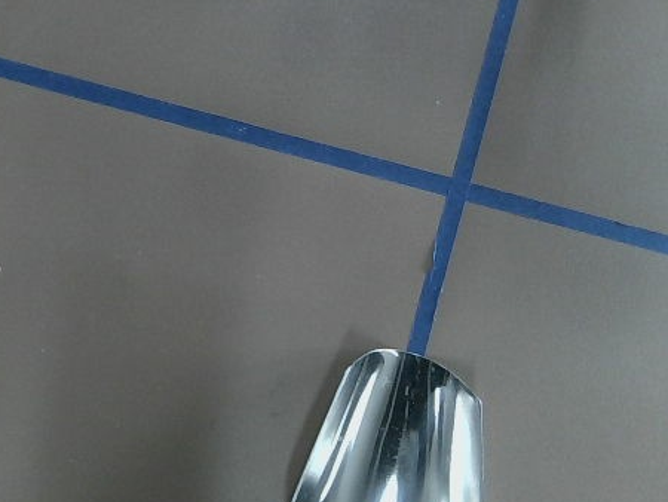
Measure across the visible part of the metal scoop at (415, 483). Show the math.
True size: about 9.1 cm
Endpoints: (299, 483), (481, 483)
Size in pixels = 481 - 299 = 182 px
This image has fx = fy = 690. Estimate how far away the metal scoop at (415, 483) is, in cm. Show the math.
Depth = focal length * true size / size in pixels = 690 * 9.1 / 182 = 34.5 cm
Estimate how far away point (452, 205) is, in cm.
36.1
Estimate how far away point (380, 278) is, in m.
0.359
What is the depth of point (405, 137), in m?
0.361
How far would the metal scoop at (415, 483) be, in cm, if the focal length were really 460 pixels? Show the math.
Depth = focal length * true size / size in pixels = 460 * 9.1 / 182 = 23.0 cm
